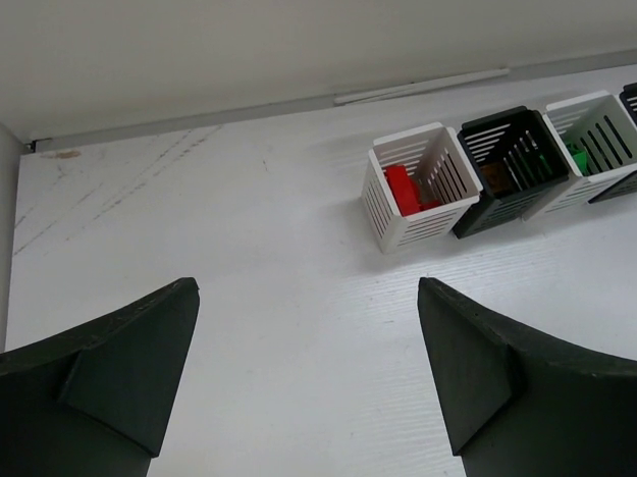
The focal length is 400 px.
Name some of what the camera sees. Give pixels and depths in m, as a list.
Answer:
- black bin (471, 221): 0.395 m
- red lego (404, 189): 0.395 m

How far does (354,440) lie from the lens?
378 millimetres

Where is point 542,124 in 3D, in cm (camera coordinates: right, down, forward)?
(20.9, -10.6, 36.8)

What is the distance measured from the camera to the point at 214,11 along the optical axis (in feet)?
1.281

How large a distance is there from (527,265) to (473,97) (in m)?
0.225

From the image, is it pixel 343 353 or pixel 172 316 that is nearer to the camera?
pixel 172 316

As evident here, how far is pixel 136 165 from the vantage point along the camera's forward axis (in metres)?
0.479

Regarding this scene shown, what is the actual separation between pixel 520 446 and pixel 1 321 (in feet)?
1.691

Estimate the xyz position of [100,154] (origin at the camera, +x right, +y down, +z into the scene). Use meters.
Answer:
(-0.266, -0.102, 0.485)

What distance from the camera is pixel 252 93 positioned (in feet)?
1.661

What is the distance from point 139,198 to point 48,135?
0.165 m

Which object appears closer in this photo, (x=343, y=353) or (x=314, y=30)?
(x=343, y=353)

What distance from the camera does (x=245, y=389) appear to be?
1.294 feet

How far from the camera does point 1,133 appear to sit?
0.477 metres

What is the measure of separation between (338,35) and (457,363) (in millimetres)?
429

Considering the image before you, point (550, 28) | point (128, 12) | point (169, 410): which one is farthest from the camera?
point (550, 28)

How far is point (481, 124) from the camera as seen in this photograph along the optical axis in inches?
14.67

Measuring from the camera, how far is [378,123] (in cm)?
49.5
